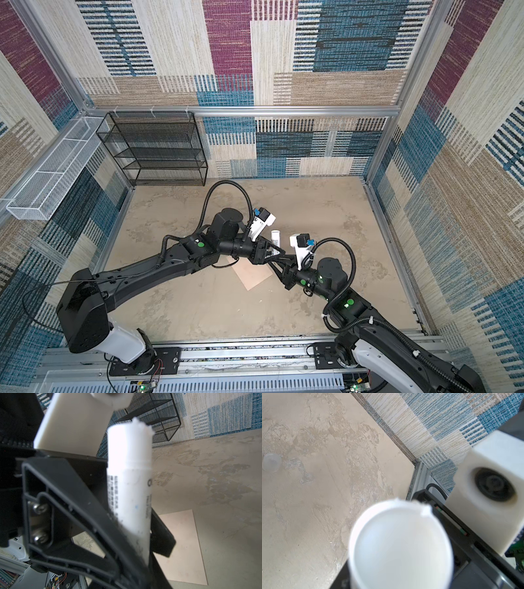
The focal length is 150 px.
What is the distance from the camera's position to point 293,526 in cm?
26.6

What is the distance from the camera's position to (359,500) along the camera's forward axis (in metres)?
0.375

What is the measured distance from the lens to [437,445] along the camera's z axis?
0.576 meters

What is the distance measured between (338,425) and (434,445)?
0.356 meters

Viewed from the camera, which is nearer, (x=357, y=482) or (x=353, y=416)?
(x=357, y=482)

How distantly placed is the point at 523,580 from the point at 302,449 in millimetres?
366

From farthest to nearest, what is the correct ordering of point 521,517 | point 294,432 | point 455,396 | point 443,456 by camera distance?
point 443,456, point 455,396, point 294,432, point 521,517

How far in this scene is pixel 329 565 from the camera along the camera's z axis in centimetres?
29.0

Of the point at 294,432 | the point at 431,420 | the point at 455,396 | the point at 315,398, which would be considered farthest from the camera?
the point at 431,420

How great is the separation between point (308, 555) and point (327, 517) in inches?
2.64

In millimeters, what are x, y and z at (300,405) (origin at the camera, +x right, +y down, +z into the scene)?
(-220, -189, 336)

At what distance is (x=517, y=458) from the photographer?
0.069 metres

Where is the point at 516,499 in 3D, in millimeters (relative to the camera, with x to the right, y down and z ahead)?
(58, 3, 77)

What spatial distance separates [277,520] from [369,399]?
18.62 inches

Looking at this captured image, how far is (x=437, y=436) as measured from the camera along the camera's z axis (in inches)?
21.79

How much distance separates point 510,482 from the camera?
73mm

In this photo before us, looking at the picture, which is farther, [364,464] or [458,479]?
[364,464]

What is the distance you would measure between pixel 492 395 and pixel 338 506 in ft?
1.622

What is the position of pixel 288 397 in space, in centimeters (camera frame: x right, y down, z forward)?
(-23.9, -20.2, 32.1)

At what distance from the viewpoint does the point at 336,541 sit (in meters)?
0.311

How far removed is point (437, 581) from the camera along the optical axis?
64 millimetres

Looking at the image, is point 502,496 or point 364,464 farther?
point 364,464

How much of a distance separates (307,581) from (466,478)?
0.285 m
